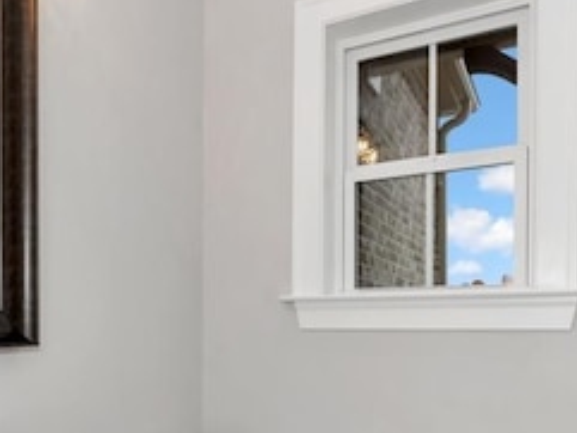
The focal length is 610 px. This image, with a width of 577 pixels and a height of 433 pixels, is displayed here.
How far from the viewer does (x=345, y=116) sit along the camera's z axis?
223 cm

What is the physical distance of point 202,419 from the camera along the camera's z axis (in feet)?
6.66

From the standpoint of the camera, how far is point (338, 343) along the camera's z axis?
193 centimetres

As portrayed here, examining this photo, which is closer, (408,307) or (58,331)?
(58,331)

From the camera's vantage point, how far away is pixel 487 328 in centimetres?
181

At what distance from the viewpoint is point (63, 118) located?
1545 millimetres

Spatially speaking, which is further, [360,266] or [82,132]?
[360,266]

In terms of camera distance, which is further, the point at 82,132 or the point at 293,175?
the point at 293,175

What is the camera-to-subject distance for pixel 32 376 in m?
1.33

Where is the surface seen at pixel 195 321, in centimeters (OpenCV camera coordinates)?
(-33, 37, 205)

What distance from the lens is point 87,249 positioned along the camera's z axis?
5.16 feet

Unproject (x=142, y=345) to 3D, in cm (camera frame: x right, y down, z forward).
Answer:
(-44, 39, 176)

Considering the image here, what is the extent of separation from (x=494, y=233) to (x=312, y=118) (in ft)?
2.11

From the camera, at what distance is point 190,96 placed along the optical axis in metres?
2.14

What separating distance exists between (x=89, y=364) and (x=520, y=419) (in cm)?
117

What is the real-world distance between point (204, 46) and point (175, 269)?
2.67 feet

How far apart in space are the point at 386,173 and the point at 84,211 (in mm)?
1007

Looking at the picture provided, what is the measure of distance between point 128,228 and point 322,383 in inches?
30.8

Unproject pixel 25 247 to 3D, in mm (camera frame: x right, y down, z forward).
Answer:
(-616, 67, 1330)

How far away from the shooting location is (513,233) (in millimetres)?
1971

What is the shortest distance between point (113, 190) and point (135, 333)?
425 mm
